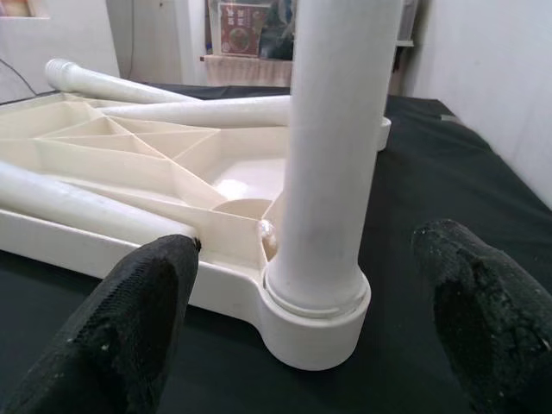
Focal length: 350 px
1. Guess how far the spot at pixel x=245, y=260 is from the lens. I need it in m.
0.223 m
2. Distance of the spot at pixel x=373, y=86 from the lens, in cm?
11.8 cm
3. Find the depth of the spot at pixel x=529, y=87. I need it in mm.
416 mm
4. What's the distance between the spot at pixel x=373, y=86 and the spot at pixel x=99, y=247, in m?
0.165 m
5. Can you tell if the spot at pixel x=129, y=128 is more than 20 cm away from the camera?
yes
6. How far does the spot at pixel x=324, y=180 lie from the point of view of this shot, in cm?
13.2 cm
